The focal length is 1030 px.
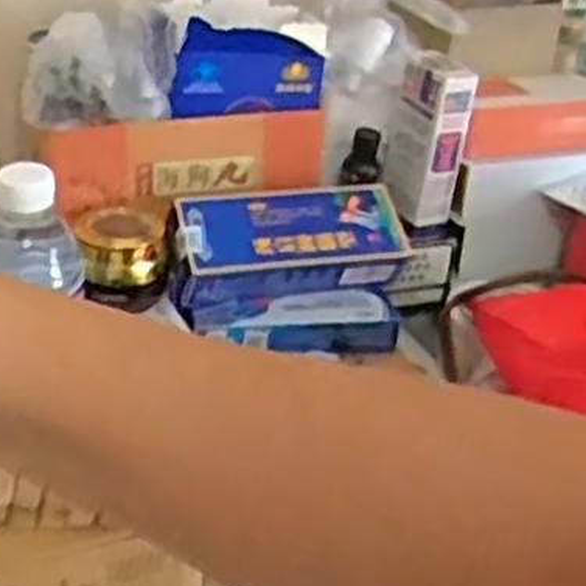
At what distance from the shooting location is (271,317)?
686 millimetres

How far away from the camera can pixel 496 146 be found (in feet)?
2.610

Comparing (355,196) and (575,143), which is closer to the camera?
(355,196)

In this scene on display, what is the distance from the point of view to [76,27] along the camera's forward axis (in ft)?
2.063

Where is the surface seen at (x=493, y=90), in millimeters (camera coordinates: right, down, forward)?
(155, -157, 803)

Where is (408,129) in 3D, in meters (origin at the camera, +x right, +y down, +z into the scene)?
(0.088, -0.125, 0.791)

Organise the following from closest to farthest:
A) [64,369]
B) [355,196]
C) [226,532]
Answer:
[64,369] → [226,532] → [355,196]

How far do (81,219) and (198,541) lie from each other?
39.6 cm

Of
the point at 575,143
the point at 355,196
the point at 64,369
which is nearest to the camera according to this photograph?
the point at 64,369

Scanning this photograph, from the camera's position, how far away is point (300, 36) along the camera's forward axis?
2.378 feet

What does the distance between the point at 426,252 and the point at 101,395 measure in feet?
1.824

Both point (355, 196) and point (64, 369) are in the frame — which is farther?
point (355, 196)

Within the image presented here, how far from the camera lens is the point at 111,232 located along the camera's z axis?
2.163 feet

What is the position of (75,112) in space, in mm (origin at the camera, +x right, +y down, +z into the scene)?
(-141, -117, 651)

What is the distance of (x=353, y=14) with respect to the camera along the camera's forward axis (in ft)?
2.555

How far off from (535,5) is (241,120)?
269mm

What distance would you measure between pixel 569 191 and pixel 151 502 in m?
0.572

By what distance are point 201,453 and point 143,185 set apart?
42.9 cm

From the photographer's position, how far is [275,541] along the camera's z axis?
1.038ft

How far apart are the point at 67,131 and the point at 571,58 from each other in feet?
1.403

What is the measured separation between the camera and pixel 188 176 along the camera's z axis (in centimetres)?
71.6

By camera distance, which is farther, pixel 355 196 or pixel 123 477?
pixel 355 196

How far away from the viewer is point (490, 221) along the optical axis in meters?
0.817
